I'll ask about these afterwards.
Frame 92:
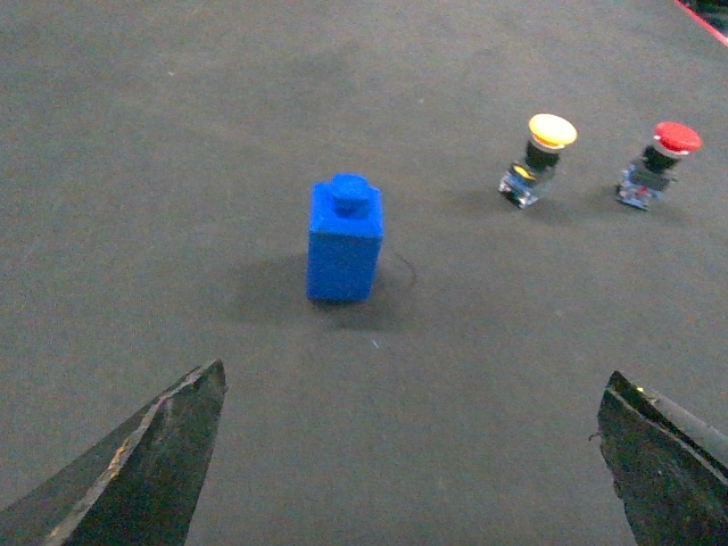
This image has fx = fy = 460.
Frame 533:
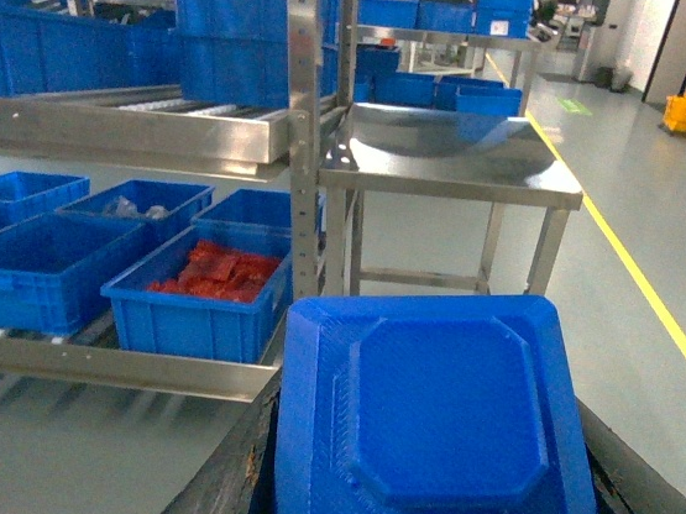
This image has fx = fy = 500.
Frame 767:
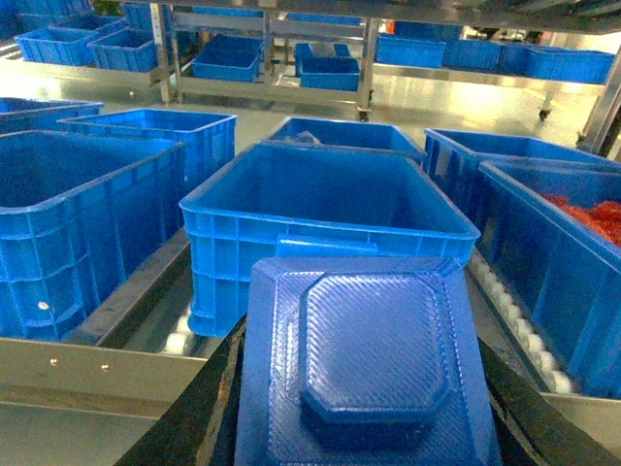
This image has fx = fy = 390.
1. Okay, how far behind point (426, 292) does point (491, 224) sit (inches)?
Approx. 26.0 inches
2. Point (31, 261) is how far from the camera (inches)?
Approx. 15.4 inches
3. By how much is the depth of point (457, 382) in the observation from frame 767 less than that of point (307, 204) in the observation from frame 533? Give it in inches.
38.3 inches
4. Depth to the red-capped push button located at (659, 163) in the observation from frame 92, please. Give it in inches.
Approx. 17.0 inches
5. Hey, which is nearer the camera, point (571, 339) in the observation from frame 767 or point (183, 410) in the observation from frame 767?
Point (183, 410) in the observation from frame 767
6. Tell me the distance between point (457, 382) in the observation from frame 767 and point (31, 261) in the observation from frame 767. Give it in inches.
Approx. 17.7 inches
